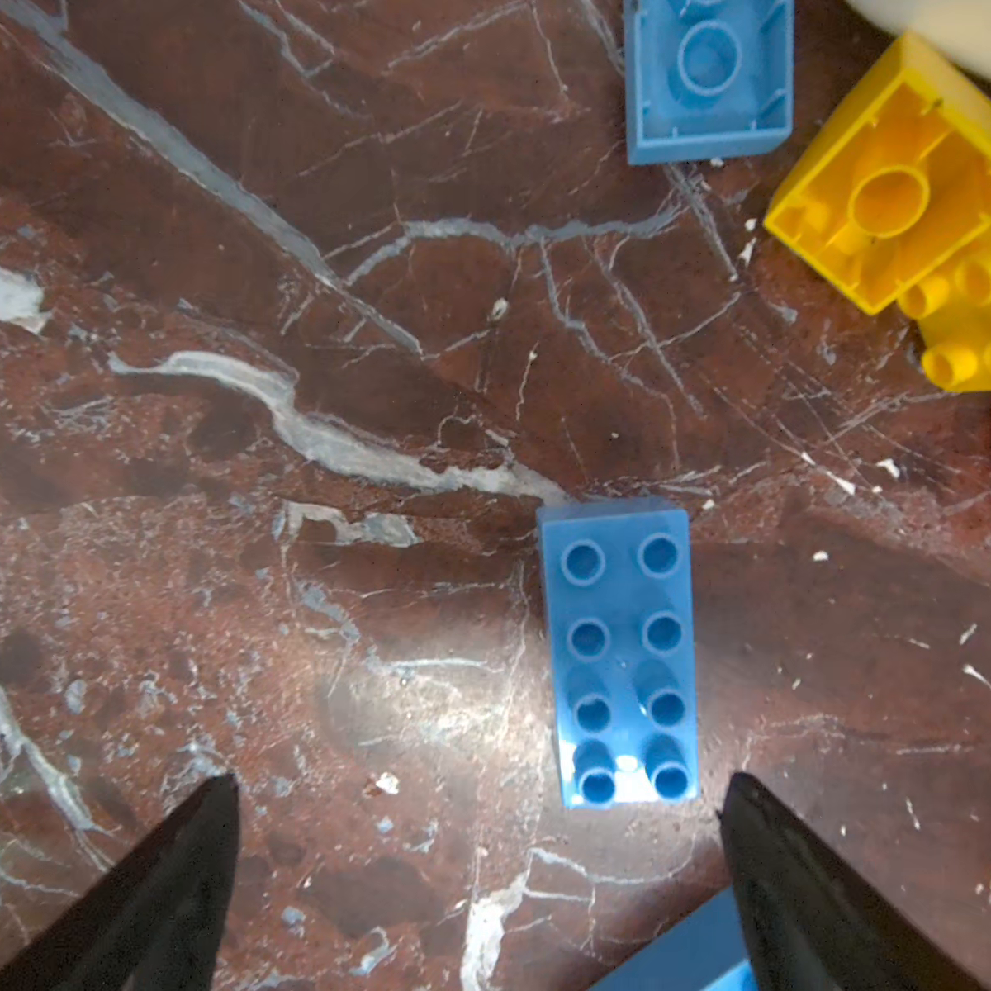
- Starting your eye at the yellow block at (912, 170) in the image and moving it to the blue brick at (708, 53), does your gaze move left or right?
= left
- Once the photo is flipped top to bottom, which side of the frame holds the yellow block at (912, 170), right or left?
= right
